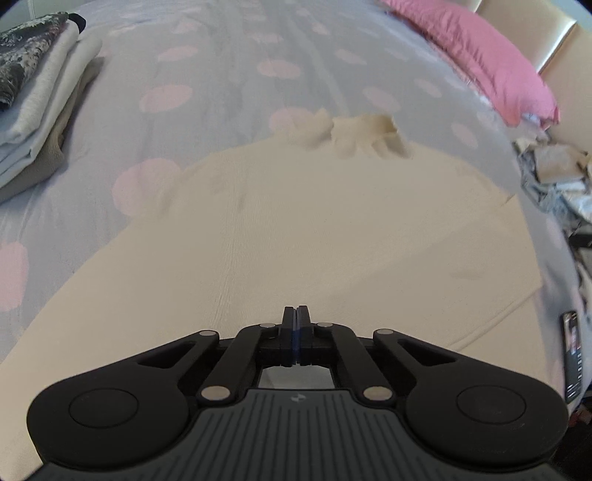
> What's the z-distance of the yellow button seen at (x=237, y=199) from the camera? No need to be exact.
There isn't a yellow button in this view.
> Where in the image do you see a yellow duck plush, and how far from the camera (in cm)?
I can't tell, because I don't see any yellow duck plush.
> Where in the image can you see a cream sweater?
(x=296, y=222)
